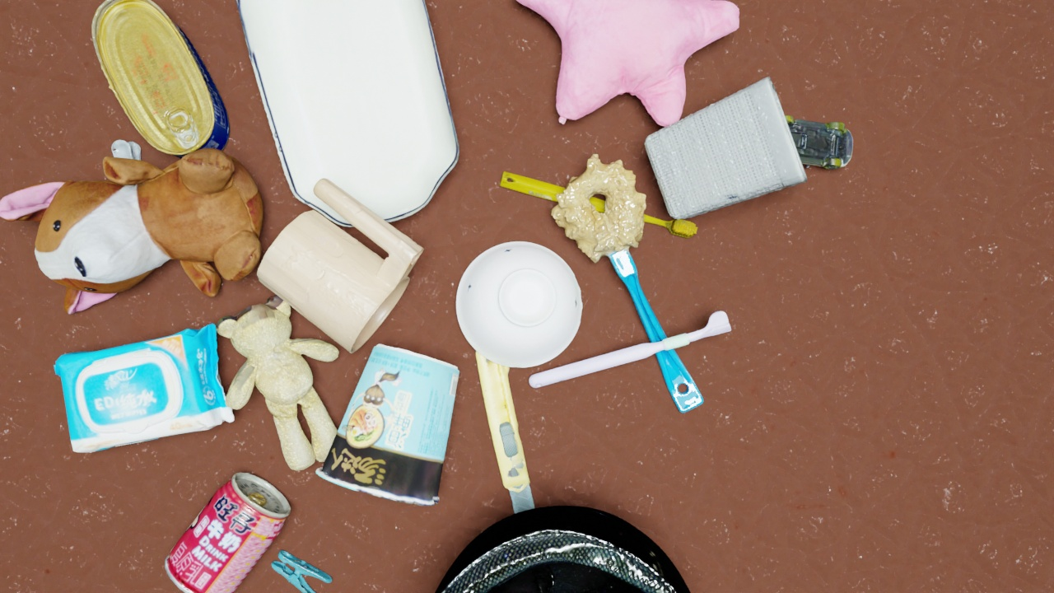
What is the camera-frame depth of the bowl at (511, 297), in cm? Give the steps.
Opposite edges: (455, 304), (582, 304)
Physical span across the view: about 11.4 cm
Span in the image = 582 - 455 = 127 px
Focal length: about 760 px
Distance from the camera = focal length * physical span / span in the image = 760 * 11.4 / 127 = 68.2 cm
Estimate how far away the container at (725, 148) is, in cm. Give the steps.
Opposite edges: (654, 178), (789, 128)
Physical span across the view: about 12.6 cm
Span in the image = sqrt((789 - 654)^2 + (178 - 128)^2) = 144 px
Distance from the camera = focal length * physical span / span in the image = 760 * 12.6 / 144 = 66.5 cm
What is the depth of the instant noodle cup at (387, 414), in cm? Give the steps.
Opposite edges: (412, 351), (375, 496)
Physical span across the view: about 13.0 cm
Span in the image = sqrt((412 - 375)^2 + (496 - 351)^2) = 150 px
Distance from the camera = focal length * physical span / span in the image = 760 * 13.0 / 150 = 65.9 cm
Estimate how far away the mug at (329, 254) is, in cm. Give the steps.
Opposite edges: (285, 226), (395, 306)
Physical span across the view: about 11.7 cm
Span in the image = sqrt((395 - 285)^2 + (306 - 226)^2) = 136 px
Distance from the camera = focal length * physical span / span in the image = 760 * 11.7 / 136 = 65.4 cm
